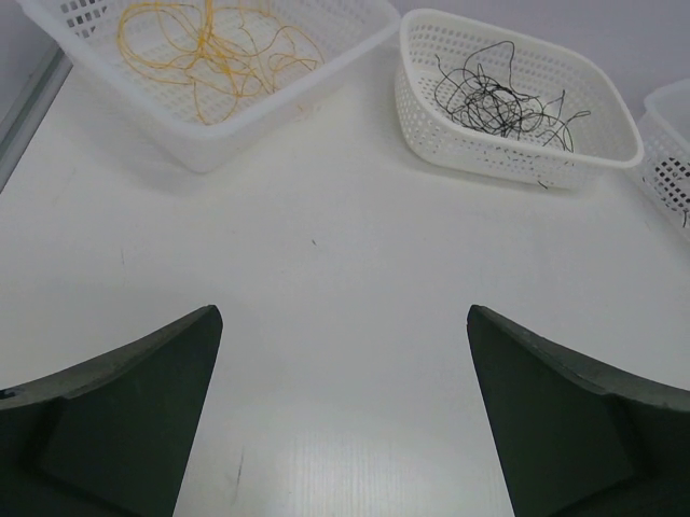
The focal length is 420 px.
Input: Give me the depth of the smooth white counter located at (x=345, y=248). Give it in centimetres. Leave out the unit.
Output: 45.9
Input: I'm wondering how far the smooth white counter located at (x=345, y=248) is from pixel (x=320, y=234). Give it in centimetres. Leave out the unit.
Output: 3.1
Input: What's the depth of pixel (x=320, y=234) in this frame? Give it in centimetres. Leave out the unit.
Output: 45.8
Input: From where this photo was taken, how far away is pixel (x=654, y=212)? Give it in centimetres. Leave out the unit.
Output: 65.3
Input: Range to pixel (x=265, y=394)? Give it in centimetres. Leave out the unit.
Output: 36.5
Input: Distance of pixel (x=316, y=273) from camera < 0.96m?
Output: yes
